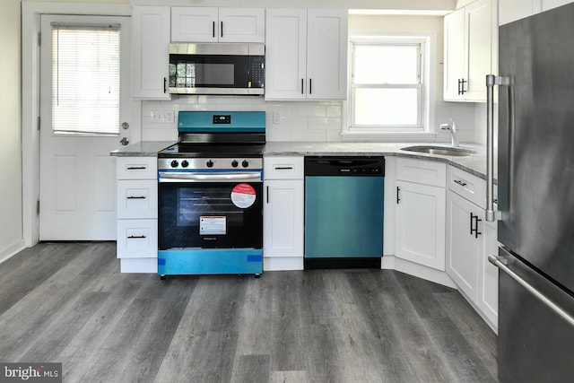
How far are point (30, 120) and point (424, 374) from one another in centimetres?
379

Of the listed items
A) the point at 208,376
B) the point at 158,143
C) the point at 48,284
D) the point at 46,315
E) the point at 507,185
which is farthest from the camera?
the point at 158,143

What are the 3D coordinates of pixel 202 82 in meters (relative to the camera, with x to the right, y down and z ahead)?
(-0.66, -0.86, 4.22)

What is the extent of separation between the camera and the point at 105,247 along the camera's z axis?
15.2 ft

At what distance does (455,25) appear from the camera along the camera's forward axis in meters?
4.27

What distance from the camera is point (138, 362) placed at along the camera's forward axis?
8.27ft

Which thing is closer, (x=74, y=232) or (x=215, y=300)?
(x=215, y=300)

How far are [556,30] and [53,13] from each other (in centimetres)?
417

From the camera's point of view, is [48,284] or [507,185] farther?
[48,284]

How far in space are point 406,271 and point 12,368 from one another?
2.63 metres

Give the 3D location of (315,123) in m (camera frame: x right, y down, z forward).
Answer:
(0.24, -0.59, 4.66)

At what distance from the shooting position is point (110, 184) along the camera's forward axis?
15.5 feet

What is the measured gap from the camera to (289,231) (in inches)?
157

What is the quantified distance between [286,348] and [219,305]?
2.44ft

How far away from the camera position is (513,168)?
74.2 inches

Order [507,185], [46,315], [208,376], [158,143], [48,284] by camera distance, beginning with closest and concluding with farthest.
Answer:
[507,185] → [208,376] → [46,315] → [48,284] → [158,143]

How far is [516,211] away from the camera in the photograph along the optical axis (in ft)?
6.12

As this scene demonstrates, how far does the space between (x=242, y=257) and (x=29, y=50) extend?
8.39 feet

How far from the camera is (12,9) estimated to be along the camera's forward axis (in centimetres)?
431

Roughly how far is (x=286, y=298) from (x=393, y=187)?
1.19 meters

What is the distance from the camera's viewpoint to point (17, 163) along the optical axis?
14.7ft

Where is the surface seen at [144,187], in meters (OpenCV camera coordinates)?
(-1.01, -0.03, 3.81)

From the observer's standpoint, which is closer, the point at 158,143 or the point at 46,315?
the point at 46,315
